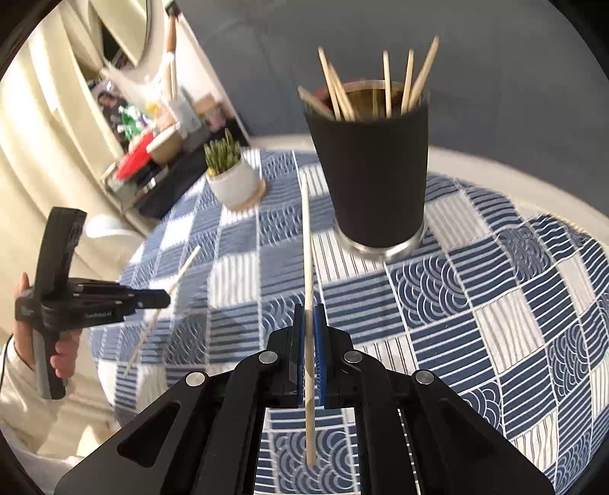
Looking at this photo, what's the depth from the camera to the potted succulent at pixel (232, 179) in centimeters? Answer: approx. 33.3 centimeters
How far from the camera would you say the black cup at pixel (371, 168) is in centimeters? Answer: approx. 16.5 centimeters
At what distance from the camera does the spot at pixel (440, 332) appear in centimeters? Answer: approx. 18.5 centimeters
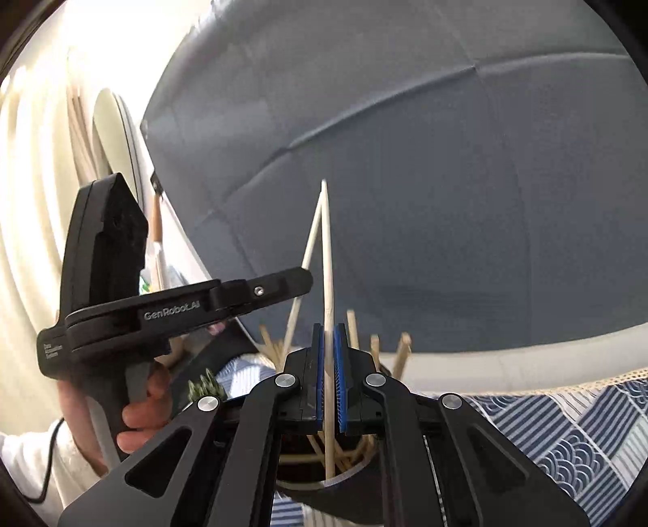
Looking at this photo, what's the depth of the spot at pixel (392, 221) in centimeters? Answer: approx. 24.0 centimeters
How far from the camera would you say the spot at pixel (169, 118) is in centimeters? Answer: approx. 33.1 centimeters
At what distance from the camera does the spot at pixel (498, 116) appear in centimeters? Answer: approx. 13.3 centimeters
